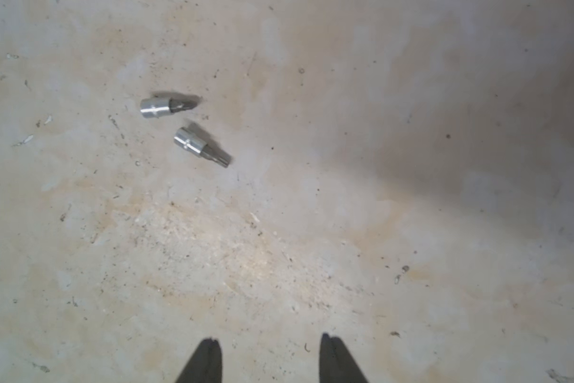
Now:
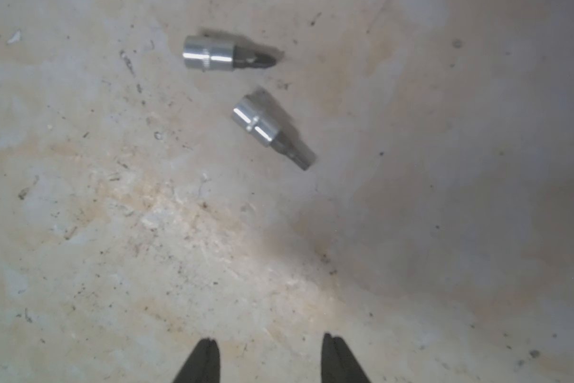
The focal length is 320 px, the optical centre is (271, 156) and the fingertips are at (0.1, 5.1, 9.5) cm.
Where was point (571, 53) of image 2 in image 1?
[371, 62]
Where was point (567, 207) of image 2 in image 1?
[396, 160]
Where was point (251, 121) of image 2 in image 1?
[185, 142]
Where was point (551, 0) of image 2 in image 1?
[351, 33]
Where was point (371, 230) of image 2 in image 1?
[277, 200]
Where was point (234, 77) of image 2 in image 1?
[176, 118]
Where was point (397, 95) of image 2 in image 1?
[273, 109]
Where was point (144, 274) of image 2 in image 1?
[142, 258]
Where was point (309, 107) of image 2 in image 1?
[223, 127]
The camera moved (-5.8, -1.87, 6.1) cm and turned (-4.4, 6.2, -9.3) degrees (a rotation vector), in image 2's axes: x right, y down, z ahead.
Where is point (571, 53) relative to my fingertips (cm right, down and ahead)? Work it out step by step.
Same point in image 1: (371, 62)
Lens distortion: small
Without the rotation = (371, 62) rotated by (4.4, -6.2, 9.3) degrees = (352, 53)
Disparity in x = 352 - 571 = -219 px
Pixels from centre = 352 - 271 = 81 px
Depth = (focal length * move right - pixels from centre * move ahead) / disparity = (320 * (-5.8) - 81 * 6.1) / (-219) = (-1856 - 494.1) / (-219) = -2350.1 / (-219) = 10.7 cm
Right of the camera: about 10.1 cm
Down from the camera: about -3.2 cm
From the fingertips = (right, down, depth) - fingertips = (10.1, -3.2, 10.7) - (0.1, 5.1, 9.5) = (10.0, -8.3, 1.2) cm
Between the fingers? no
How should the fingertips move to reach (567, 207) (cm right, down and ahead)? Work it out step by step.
Same point in image 1: (396, 160)
Lens distortion: small
Without the rotation = (396, 160) rotated by (4.4, -6.2, 9.3) degrees = (357, 152)
Disparity in x = 357 - 567 = -210 px
Pixels from centre = 357 - 271 = 86 px
Depth = (focal length * move right - pixels from centre * move ahead) / disparity = (320 * (-5.8) - 86 * 6.1) / (-210) = (-1856 - 524.6) / (-210) = -2380.6 / (-210) = 11.3 cm
Right of the camera: about 10.5 cm
Down from the camera: about 1.6 cm
From the fingertips = (right, down, depth) - fingertips = (10.5, 1.6, 11.3) - (0.1, 5.1, 9.5) = (10.4, -3.5, 1.8) cm
Between the fingers? no
